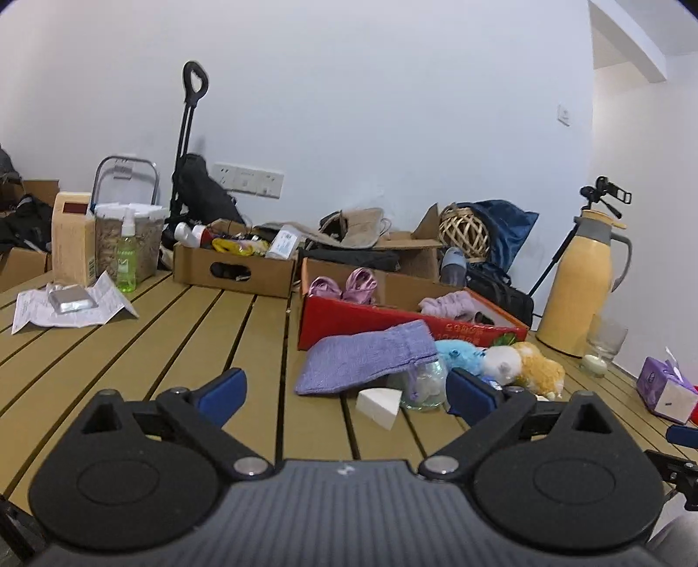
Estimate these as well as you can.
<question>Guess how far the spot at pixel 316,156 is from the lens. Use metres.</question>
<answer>Maybe 1.057 metres.</answer>
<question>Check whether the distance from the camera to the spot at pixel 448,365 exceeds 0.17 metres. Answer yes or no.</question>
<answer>yes</answer>
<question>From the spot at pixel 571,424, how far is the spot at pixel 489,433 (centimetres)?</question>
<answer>Estimated: 2.4 centimetres.</answer>
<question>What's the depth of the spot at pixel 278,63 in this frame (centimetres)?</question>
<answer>93.5 centimetres, roughly.</answer>
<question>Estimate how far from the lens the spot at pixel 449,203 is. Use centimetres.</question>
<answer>Estimated at 116.5 centimetres.</answer>
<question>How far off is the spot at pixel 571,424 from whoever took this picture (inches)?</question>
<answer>Estimated at 2.5 inches.</answer>
